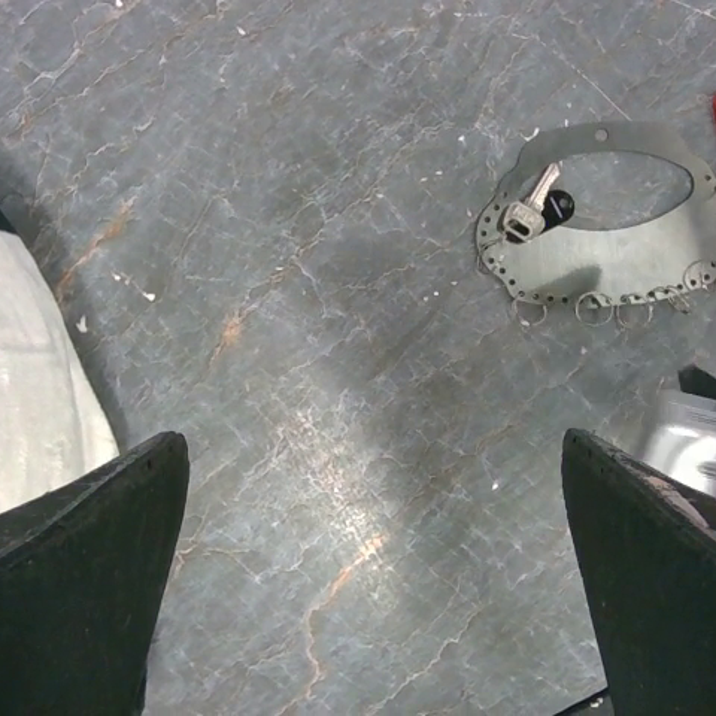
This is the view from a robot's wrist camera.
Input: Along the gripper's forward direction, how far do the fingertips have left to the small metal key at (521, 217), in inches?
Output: ~10.0 in.
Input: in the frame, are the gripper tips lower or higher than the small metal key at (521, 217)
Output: Lower.
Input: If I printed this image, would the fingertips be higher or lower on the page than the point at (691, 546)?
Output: Higher.
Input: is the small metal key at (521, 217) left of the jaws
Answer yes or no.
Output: No.
